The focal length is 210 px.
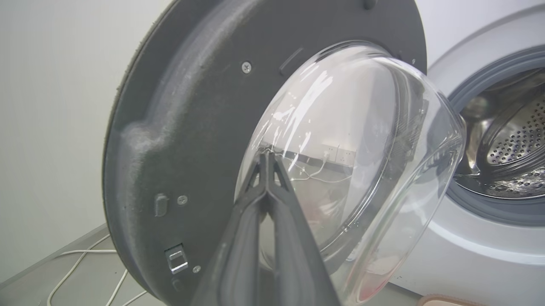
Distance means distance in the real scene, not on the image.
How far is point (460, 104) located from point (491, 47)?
10.5 centimetres

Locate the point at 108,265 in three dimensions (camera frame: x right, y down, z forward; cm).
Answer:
(-54.6, 39.5, 67.9)

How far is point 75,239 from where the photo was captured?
29.69 inches

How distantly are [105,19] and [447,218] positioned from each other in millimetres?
1002

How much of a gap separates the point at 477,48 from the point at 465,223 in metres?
0.37

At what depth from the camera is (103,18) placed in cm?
54.1

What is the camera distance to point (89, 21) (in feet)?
1.75

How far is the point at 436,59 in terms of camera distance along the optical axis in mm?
364

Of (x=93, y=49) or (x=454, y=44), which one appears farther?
(x=93, y=49)

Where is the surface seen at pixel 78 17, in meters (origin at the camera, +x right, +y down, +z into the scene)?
(-0.511, -0.351, 0.523)

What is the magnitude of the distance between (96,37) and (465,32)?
0.84 metres

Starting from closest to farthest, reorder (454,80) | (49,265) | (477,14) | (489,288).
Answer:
(477,14) → (454,80) → (489,288) → (49,265)

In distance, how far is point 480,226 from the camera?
1.430 feet

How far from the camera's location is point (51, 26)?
1.688 ft

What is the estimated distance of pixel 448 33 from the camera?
34.1 centimetres

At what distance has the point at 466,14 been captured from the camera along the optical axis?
0.32m

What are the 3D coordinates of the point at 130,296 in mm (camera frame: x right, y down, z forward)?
(-413, 436, 593)

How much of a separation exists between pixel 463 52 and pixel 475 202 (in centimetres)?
31.2

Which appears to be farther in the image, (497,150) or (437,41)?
(497,150)

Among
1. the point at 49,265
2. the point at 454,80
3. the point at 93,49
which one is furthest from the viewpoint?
the point at 49,265

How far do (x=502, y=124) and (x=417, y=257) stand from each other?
0.52 metres

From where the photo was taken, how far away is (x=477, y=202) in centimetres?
42.5

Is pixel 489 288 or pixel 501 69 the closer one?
pixel 501 69
